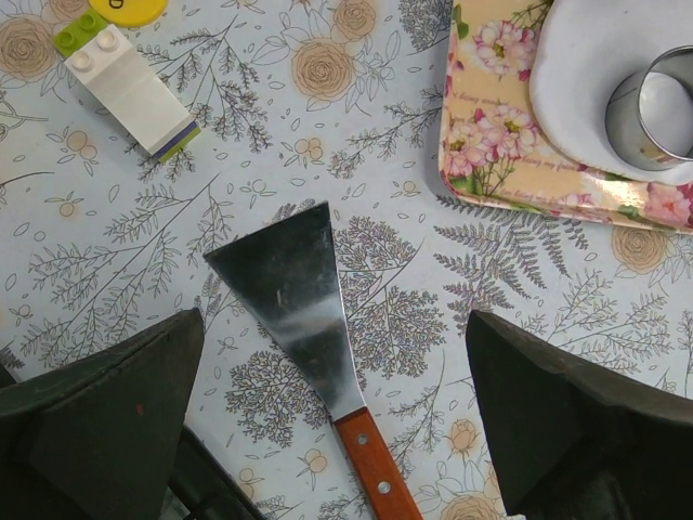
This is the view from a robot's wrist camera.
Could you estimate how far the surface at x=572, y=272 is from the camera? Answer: 31 cm
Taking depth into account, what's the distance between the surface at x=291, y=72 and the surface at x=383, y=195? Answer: 10 cm
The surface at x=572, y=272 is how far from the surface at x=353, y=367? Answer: 16 cm
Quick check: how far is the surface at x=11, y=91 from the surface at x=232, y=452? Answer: 26 cm
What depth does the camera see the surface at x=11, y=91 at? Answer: 28 cm
